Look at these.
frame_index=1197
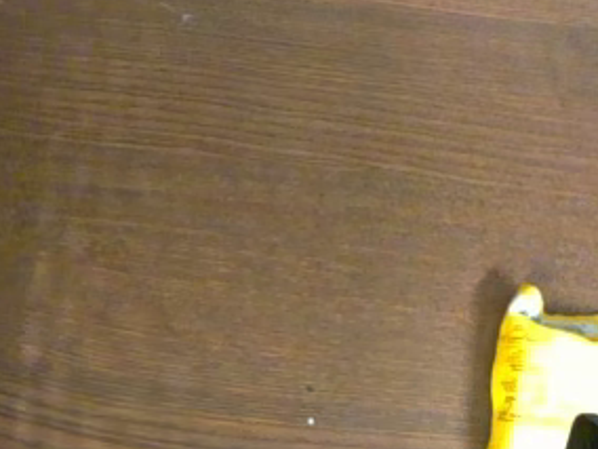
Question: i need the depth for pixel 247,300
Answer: It's roughly 37.4 centimeters from the lens.

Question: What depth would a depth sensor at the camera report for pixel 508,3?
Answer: Depth: 42.3 centimeters.

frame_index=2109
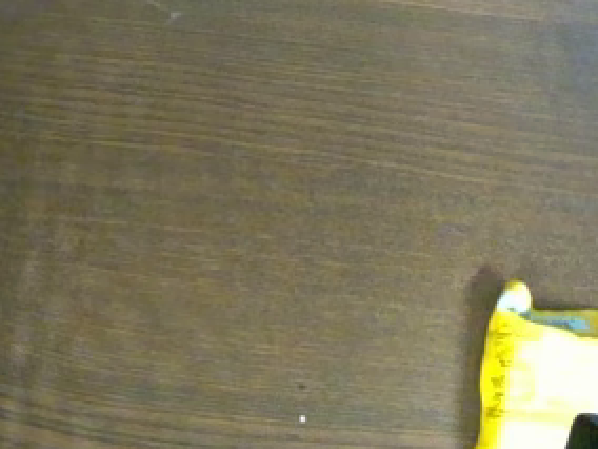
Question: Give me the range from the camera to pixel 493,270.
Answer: Estimated at 39.1 centimeters.

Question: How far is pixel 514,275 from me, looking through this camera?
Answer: I'd say 39.2 centimeters.

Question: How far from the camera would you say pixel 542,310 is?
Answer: It's 38.5 centimeters away.

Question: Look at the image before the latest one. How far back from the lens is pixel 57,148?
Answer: About 38.1 centimeters from the camera.

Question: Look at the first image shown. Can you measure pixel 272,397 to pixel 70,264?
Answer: Close to 13.2 centimeters.

